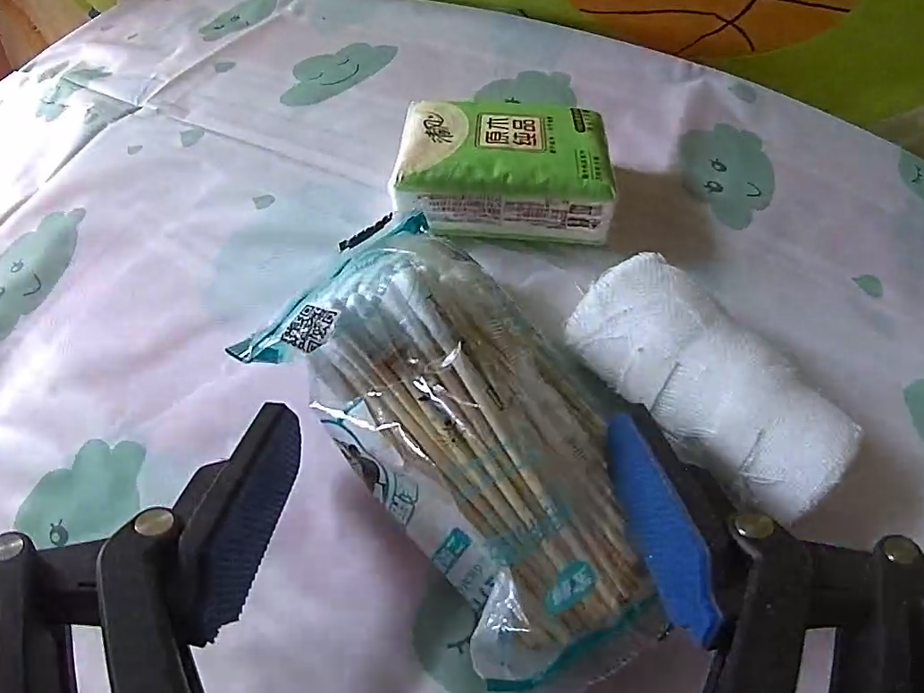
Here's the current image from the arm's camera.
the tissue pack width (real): 67 mm
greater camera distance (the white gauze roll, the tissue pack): The tissue pack
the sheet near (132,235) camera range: 186 mm
